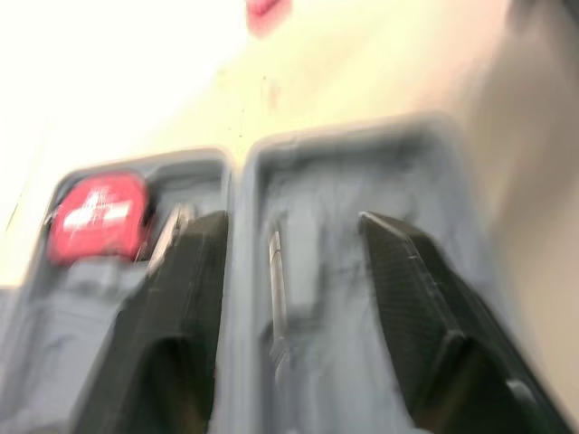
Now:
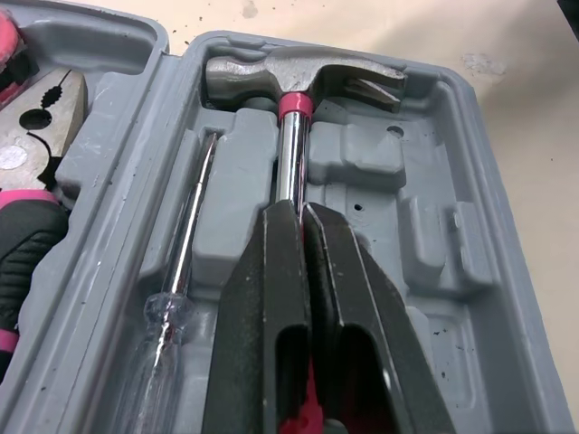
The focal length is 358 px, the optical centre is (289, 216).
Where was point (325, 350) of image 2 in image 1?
on the gripper
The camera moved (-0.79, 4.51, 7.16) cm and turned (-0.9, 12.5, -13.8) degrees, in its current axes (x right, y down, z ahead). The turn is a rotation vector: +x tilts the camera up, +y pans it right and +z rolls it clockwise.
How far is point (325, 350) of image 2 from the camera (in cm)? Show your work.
Match in image 1: it moves with the camera, so can't triangulate
Depth by eye ≈ 6.1 cm
